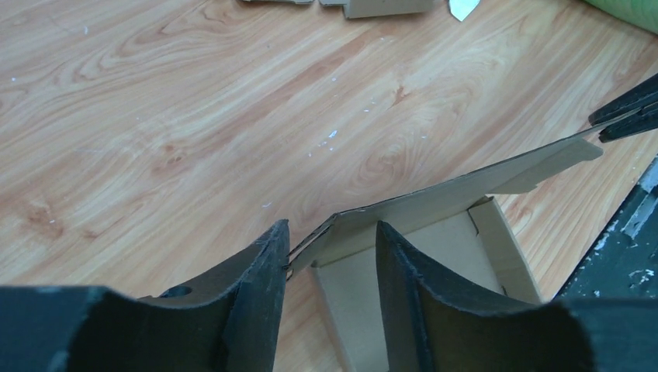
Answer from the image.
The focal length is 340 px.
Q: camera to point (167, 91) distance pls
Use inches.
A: I'd estimate 10.4 inches.
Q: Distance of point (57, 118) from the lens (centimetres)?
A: It's about 24.4 centimetres away.
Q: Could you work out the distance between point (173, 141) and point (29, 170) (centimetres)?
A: ~9.5 centimetres
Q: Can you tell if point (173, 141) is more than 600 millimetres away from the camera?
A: no
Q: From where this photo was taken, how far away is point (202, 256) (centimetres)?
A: Roughly 22.9 centimetres.
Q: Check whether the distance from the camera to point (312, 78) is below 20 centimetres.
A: no
